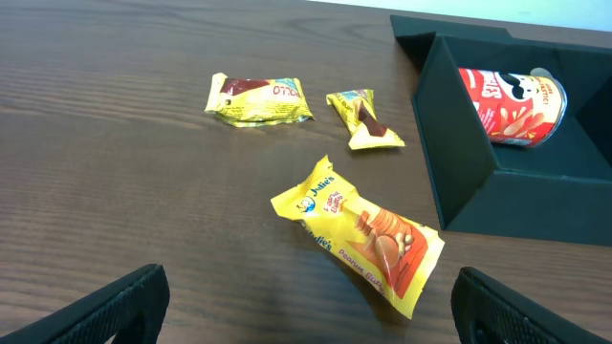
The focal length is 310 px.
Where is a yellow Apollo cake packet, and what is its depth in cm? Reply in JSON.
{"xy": [251, 101], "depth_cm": 29.9}
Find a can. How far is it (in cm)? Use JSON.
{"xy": [519, 101], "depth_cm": 27.1}
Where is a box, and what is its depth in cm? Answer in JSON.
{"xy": [514, 191], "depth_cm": 20.5}
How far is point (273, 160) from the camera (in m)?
0.291
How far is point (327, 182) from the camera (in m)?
0.237
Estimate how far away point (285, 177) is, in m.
0.278
